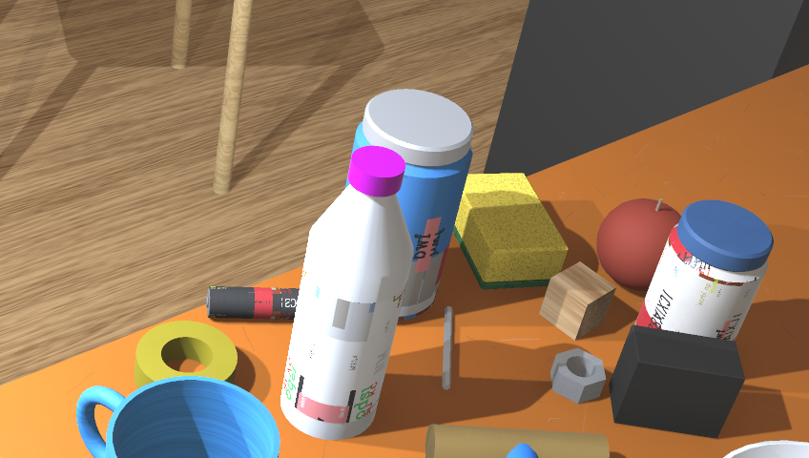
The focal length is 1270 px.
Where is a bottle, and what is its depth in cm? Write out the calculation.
Location: (349, 301)
Opposite edges: (301, 281), (400, 304)
Apparent size = √((400 - 301)² + (304 - 281)²) = 102 px
True size ≈ 5.9 cm
Depth = focal length · true size / apparent size = 1270 · 5.9 / 102 = 73.5 cm
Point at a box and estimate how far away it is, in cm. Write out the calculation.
Location: (675, 382)
Opposite edges: (613, 372), (739, 392)
Apparent size = √((739 - 613)² + (392 - 372)²) = 128 px
True size ≈ 8.2 cm
Depth = focal length · true size / apparent size = 1270 · 8.2 / 128 = 81.4 cm
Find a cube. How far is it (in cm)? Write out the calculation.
Location: (577, 301)
Opposite edges: (557, 327), (596, 272)
Apparent size = √((596 - 557)² + (327 - 272)²) = 67 px
True size ≈ 4.8 cm
Depth = focal length · true size / apparent size = 1270 · 4.8 / 67 = 91.0 cm
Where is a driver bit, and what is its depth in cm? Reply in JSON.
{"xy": [447, 348], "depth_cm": 86.1}
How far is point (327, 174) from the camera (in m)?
2.144
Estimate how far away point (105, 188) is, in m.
2.003
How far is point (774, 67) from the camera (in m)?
1.691
